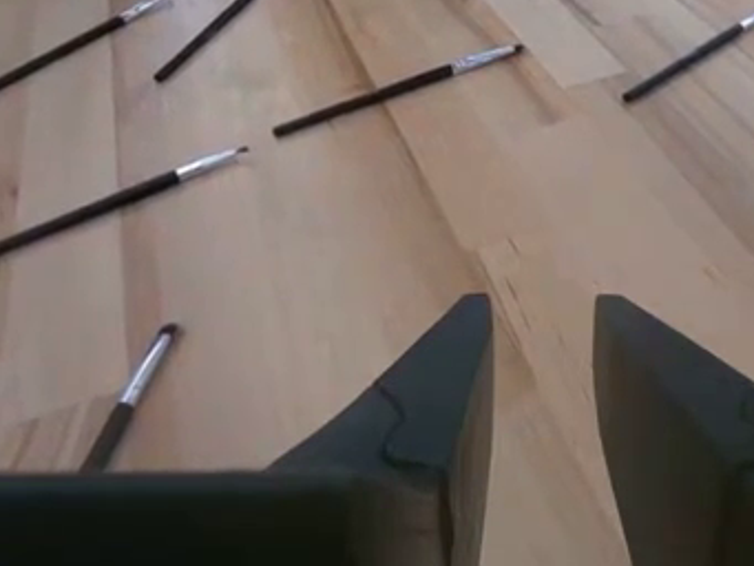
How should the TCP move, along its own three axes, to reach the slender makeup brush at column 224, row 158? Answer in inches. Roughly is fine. 5 in to the left; 2 in down; 10 in forward
